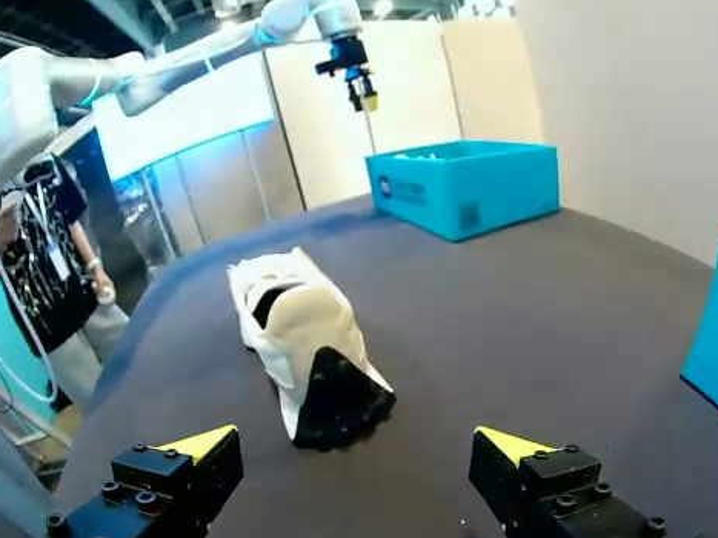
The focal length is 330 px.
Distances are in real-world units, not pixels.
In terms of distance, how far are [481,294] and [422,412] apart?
191 mm

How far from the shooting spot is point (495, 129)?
2.07 metres

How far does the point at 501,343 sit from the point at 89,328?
131.1 centimetres

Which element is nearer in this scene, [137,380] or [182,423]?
[182,423]

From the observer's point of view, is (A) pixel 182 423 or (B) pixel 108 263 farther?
(B) pixel 108 263

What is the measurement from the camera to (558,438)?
0.18 meters

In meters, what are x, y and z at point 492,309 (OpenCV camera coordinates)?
(0.152, 0.043, 0.344)

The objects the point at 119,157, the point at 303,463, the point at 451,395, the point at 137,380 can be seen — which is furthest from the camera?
the point at 119,157

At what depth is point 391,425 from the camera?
0.761ft

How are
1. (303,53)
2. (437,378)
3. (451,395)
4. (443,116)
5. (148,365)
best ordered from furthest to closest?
(443,116) > (303,53) > (148,365) > (437,378) > (451,395)

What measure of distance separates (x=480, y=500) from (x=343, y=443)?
4.50 inches

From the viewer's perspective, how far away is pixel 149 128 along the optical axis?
1450 millimetres

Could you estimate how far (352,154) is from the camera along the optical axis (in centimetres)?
220.4

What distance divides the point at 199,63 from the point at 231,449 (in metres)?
0.79

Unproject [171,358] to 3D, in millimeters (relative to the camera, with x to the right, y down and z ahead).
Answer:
(-266, 119, 388)

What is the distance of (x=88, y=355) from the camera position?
0.83m

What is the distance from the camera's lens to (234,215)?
80.55 inches

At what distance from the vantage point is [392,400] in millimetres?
249

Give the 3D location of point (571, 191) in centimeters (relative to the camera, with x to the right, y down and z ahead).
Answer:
(119.4, -48.5, 152.4)

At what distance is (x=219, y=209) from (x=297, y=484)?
2131mm

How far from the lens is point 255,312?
261 millimetres

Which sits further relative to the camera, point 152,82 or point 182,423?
point 152,82

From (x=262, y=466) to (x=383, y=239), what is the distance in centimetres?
47.8
